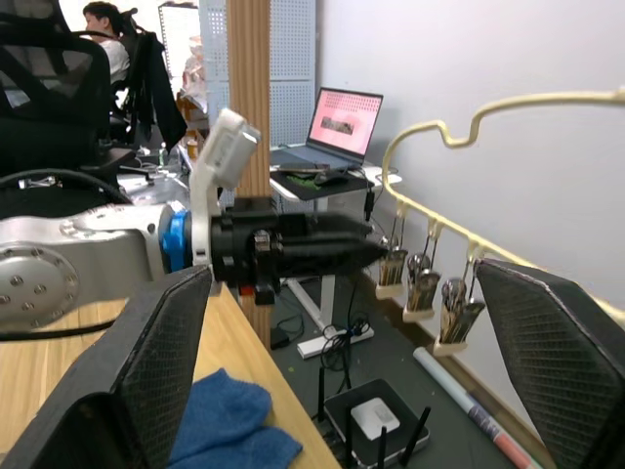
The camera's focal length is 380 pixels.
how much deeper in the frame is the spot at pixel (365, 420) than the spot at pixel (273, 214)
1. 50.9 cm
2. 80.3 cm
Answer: 2
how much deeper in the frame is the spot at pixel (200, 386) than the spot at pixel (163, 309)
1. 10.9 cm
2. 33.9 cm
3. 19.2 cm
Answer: 2
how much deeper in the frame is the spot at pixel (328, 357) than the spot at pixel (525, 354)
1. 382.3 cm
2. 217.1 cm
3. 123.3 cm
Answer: 3
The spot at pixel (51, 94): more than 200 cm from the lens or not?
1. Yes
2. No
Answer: 2
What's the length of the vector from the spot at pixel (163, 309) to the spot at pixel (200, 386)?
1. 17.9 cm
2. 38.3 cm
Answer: 2
